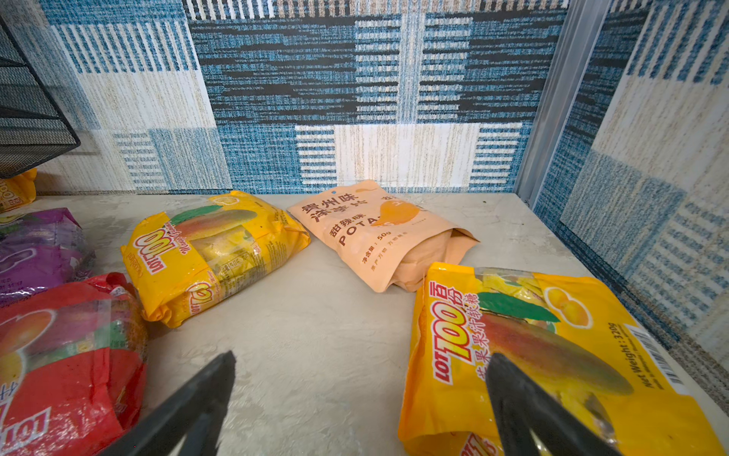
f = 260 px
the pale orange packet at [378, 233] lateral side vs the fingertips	Right
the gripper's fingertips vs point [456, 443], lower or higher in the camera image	Higher
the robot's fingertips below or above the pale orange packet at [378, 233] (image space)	Below
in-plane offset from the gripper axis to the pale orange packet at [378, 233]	2.2 cm right, then 4.3 cm down
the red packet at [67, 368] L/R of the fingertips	Left
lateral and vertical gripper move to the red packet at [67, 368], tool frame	18.4 cm left, then 6.0 cm down
